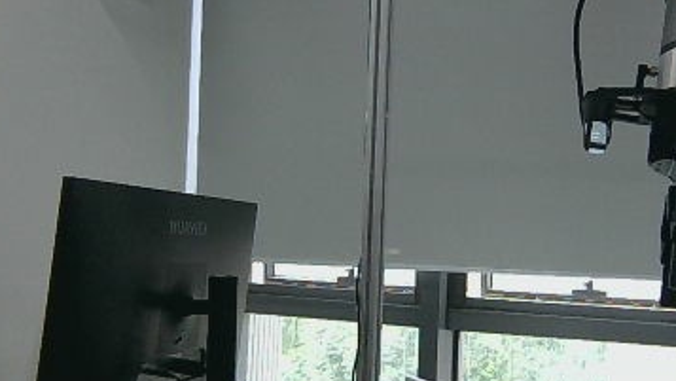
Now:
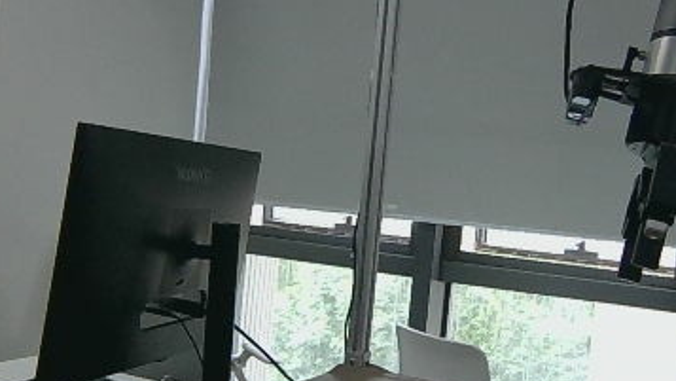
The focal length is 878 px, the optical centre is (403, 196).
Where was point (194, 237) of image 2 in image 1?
[190, 293]
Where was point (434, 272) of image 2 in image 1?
[441, 320]
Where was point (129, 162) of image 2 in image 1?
[119, 216]
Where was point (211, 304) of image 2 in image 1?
[210, 362]
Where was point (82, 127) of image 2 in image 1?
[68, 182]
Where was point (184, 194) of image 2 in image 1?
[178, 248]
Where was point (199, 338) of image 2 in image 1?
out of view
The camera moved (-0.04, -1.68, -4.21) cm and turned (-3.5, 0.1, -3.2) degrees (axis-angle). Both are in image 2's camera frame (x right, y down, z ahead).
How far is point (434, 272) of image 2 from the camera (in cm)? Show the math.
Same point in image 1: (441, 320)
Lens distortion: small
With the camera's turn undone = (441, 320) rotated by (3.5, -0.1, 3.2) degrees = (434, 268)
Disparity in y = 268 − 272 = -4 px, too small to triangulate
Depth by eye ≈ 289.5 cm
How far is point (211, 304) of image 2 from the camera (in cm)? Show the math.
Same point in image 1: (210, 362)
Lens distortion: small
With the camera's turn undone = (210, 362) rotated by (3.5, -0.1, 3.2) degrees = (203, 296)
Disparity in x = 203 − 211 = -8 px, too small to triangulate
Depth by eye ≈ 124.3 cm
